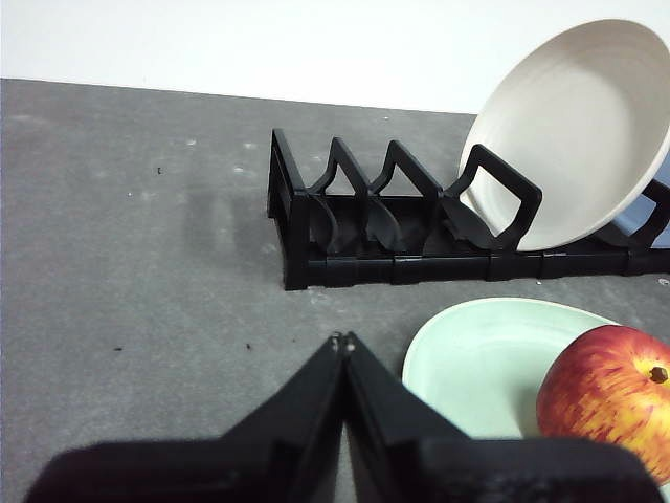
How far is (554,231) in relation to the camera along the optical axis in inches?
14.90

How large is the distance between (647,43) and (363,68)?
455mm

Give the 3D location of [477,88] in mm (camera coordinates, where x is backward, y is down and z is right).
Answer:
(-804, -276, 228)

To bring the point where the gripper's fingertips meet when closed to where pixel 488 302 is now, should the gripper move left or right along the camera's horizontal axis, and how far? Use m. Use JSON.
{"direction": "right", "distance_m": 0.098}

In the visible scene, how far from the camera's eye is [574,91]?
0.416m

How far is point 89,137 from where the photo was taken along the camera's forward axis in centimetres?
51.1

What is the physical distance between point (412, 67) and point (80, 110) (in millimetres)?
480

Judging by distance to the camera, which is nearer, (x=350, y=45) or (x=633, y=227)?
(x=633, y=227)

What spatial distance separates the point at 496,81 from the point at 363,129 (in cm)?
28.9

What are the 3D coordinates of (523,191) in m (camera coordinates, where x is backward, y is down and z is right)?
(-0.374, -0.048, 0.142)

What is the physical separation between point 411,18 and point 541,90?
351 mm

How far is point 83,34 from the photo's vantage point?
0.627 metres

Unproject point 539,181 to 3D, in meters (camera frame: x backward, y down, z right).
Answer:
(-0.416, -0.061, 0.172)

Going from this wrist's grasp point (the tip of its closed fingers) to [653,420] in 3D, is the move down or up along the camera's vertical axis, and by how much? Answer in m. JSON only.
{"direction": "down", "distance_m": 0.043}

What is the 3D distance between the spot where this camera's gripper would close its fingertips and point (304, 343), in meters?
0.172

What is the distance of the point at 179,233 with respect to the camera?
383 millimetres

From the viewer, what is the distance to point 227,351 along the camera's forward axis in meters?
0.285

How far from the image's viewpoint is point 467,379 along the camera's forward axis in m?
0.286

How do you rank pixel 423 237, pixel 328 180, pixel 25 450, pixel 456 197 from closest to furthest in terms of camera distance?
pixel 25 450, pixel 423 237, pixel 328 180, pixel 456 197

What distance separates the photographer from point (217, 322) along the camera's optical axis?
304 mm

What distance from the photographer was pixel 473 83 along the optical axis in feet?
2.612

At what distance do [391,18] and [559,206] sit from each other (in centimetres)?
45.7

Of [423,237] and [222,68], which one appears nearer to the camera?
[423,237]

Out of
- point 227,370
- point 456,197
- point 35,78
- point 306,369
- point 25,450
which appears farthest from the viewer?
point 35,78

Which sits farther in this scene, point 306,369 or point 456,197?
point 456,197

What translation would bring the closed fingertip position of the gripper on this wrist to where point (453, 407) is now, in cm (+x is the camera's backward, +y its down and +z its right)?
(-13.4, 6.0, 6.2)

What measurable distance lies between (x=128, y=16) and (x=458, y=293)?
0.569 metres
